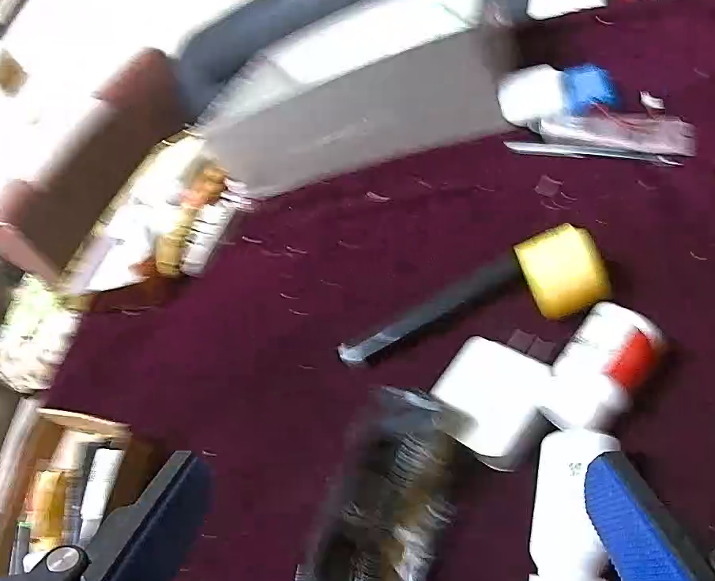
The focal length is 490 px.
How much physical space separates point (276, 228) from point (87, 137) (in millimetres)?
1330

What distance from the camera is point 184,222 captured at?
0.500 metres

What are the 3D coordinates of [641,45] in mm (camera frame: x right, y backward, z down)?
(253, -350, -231)

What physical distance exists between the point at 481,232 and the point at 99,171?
151.0 cm

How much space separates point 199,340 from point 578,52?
17.33 inches

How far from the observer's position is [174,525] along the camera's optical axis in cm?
8.9

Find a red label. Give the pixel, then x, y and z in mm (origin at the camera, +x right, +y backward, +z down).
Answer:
[635, 362], at (118, -182, 29)

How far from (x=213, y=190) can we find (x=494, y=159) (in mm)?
315

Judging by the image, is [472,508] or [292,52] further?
[292,52]

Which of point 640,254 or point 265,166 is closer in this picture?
point 640,254

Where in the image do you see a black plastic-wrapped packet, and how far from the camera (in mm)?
[380, 510], 201 mm

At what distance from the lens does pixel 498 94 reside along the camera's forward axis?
0.347 meters

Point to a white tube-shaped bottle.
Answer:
[566,541]

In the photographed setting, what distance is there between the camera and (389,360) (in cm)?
28.8

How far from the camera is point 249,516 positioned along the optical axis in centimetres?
26.9

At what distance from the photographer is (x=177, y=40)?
167.8 cm

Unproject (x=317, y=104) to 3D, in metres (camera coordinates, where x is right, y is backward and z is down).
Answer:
(-0.035, -0.394, -0.158)

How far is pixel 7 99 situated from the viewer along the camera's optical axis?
200.7 cm

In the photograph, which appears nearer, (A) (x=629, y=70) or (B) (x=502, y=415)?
(B) (x=502, y=415)

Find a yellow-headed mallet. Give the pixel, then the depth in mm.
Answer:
[562, 269], 224 mm

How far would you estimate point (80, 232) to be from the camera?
4.489 feet
